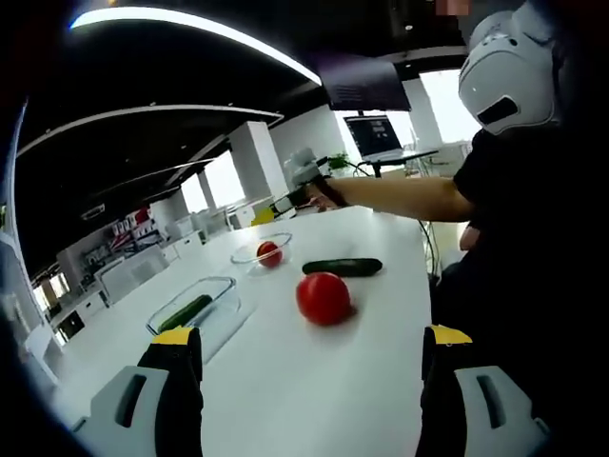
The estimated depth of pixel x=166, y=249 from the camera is 1.955 m.
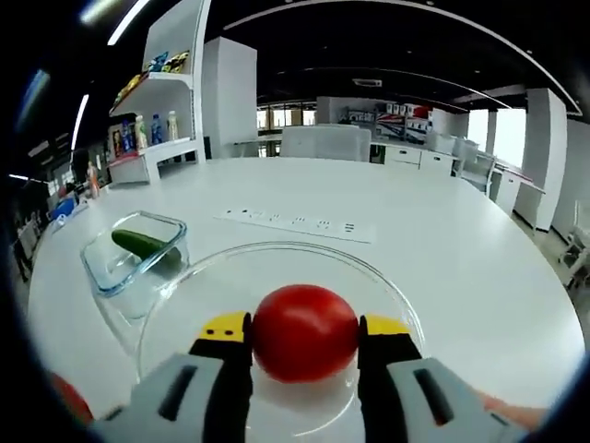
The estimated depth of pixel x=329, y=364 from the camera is 0.077 m.
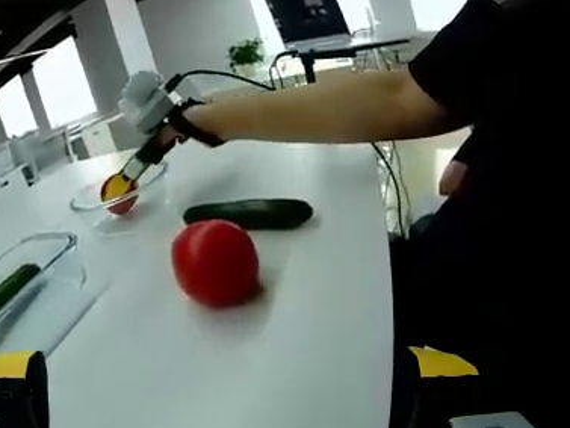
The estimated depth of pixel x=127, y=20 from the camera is 3.350 m.
